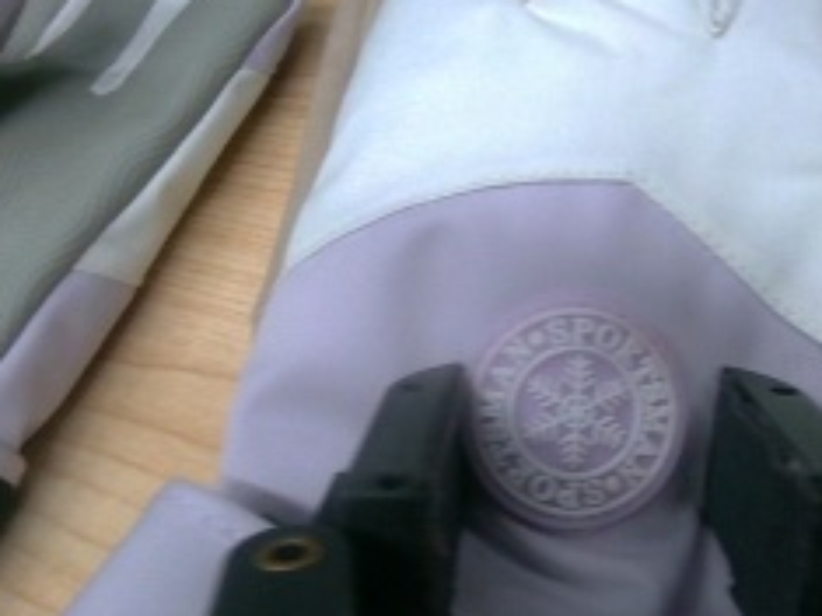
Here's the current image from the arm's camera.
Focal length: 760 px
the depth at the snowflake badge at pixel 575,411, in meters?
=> Its depth is about 0.091 m.
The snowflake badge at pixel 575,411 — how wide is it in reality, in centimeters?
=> I'd say 2.5 cm.
